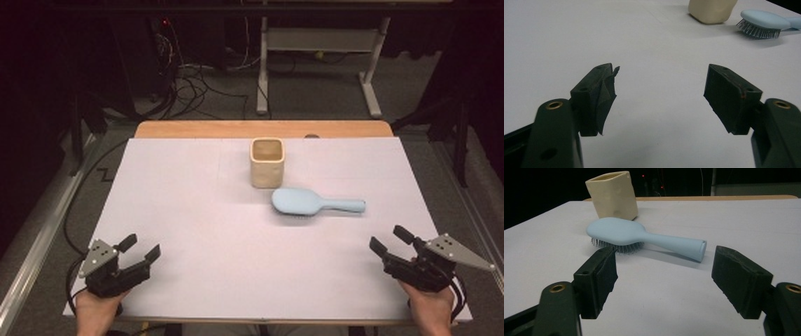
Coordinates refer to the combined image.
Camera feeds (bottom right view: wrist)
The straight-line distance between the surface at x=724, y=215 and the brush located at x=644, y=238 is 193 millimeters.
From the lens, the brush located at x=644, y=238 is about 246 millimeters away.
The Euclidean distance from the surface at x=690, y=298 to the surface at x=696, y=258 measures 63 millimeters.
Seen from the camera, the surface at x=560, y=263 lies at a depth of 278 millimeters.
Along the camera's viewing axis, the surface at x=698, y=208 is 377 millimeters out.
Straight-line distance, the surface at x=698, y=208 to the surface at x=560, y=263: 327 millimeters.
